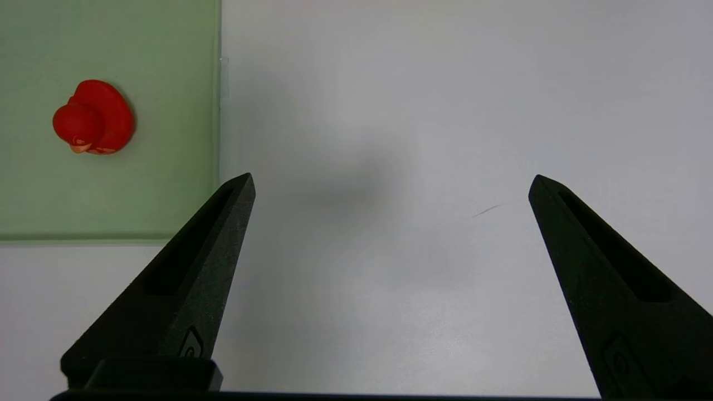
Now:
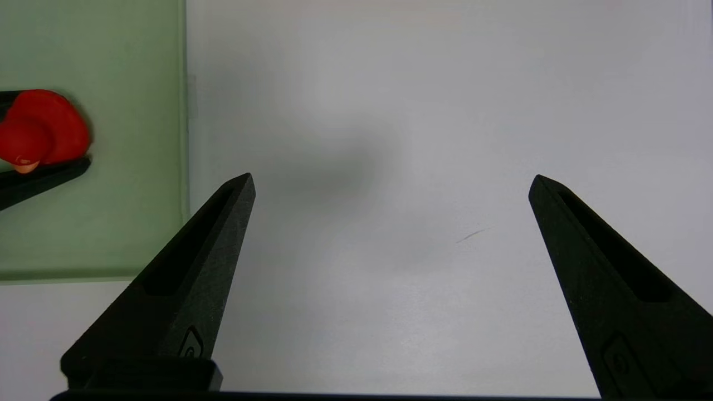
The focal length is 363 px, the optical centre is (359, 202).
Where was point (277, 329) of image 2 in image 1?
[295, 305]
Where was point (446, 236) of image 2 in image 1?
[458, 219]
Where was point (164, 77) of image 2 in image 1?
[200, 73]
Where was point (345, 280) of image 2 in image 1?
[360, 260]
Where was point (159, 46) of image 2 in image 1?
[197, 46]
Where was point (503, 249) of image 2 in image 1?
[514, 233]
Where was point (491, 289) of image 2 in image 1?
[503, 272]
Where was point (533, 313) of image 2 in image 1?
[546, 297]
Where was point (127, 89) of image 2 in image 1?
[168, 83]
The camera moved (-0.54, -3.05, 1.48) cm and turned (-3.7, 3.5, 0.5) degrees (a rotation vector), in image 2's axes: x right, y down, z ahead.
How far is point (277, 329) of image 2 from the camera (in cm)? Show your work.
Match in image 1: (295, 305)
Lens distortion: small
With the camera's turn undone = (295, 305) rotated by (3.7, -3.5, -0.5) degrees = (274, 282)
Disparity in y = 282 − 329 = -47 px
Pixels from centre = 282 − 202 = 80 px
Depth = (focal length × move down − pixels from centre × move ahead) / disparity = (363 × (-3.05) − 80 × 1.48) / (-47) = (-1107.15 − 118.4) / (-47) = -1225.55 / (-47) = 26.1 cm
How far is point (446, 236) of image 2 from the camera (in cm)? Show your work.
Match in image 1: (458, 219)
Lens distortion: small
With the camera's turn undone = (458, 219) rotated by (3.7, -3.5, -0.5) degrees = (434, 195)
Disparity in y = 195 − 236 = -41 px
Pixels from centre = 195 − 202 = -7 px
Depth = (focal length × move down − pixels from centre × move ahead) / disparity = (363 × (-3.05) − (-7) × 1.48) / (-41) = (-1107.15 − (-10.36)) / (-41) = -1096.79 / (-41) = 26.8 cm
